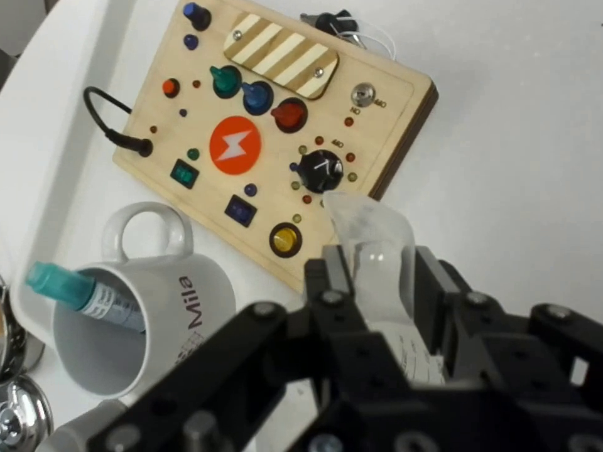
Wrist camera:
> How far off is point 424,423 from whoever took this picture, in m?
0.076 meters
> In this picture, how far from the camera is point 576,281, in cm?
26.0 centimeters
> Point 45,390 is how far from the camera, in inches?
17.3 inches
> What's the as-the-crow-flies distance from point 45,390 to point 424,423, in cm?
46.9 centimeters
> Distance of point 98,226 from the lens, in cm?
40.8 centimeters
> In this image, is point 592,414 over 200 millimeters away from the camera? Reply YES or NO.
NO
